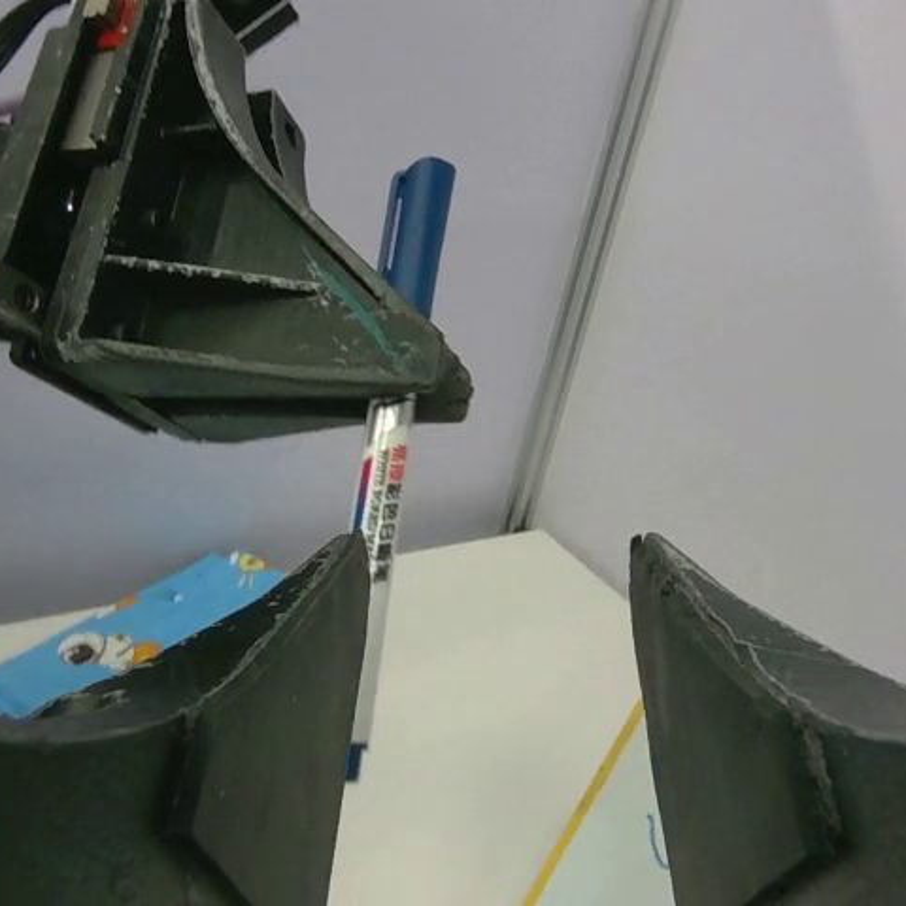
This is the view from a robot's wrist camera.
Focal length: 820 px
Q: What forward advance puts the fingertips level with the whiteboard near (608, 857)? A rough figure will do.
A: 3 centimetres from the fingertips.
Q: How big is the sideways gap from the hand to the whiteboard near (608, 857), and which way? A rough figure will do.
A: Looks like 6 centimetres right.
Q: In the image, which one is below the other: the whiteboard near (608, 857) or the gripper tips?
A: In the image, the whiteboard near (608, 857) is below the gripper tips.
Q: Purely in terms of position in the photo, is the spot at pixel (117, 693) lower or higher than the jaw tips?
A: In the photo, the spot at pixel (117, 693) appears lower than the jaw tips.
